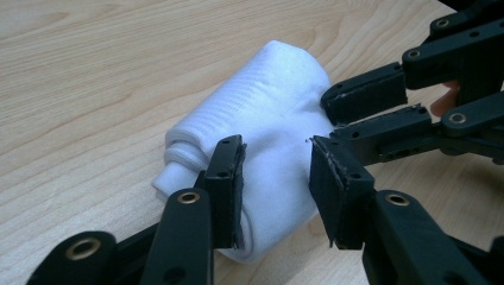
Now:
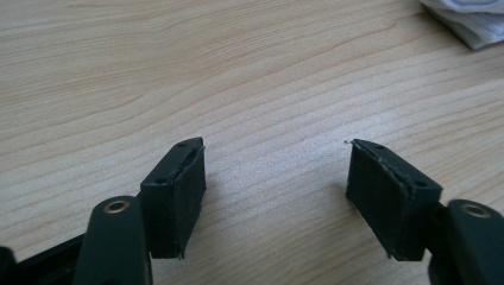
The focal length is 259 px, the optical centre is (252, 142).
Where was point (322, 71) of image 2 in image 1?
[21, 169]
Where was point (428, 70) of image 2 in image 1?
[153, 145]
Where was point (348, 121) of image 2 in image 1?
[38, 233]
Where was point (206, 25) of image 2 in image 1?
out of view
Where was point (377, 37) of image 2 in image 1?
[107, 112]
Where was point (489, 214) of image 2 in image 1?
on the gripper
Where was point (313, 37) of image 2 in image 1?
[23, 121]
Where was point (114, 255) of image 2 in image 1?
on the gripper
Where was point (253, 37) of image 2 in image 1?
out of view
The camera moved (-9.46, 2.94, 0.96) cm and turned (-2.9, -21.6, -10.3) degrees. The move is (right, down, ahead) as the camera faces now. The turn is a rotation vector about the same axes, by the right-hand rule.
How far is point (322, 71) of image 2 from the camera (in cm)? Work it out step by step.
Same point in image 1: (21, 169)
Lens distortion: small
Without the rotation = (21, 169) rotated by (2.9, 21.6, 10.3) degrees = (157, 126)
Shift in x = 157 - 322 = -165 px
Pixels from centre = 157 - 252 = -95 px
Depth = (focal length * move right - pixels from centre * move ahead) / shift = (259 * (-9.46) - (-95) * 0.96) / (-165) = (-2450.14 - (-91.2)) / (-165) = -2358.94 / (-165) = 14.3 cm
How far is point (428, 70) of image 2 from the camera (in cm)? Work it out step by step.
Same point in image 1: (153, 145)
Lens distortion: small
Without the rotation = (153, 145) rotated by (2.9, 21.6, 10.3) degrees = (257, 124)
Shift in x = 257 - 428 = -171 px
Pixels from centre = 257 - 252 = 5 px
Depth = (focal length * move right - pixels from centre * move ahead) / shift = (259 * (-9.46) - 5 * 0.96) / (-171) = (-2450.14 - 4.8) / (-171) = -2454.94 / (-171) = 14.4 cm
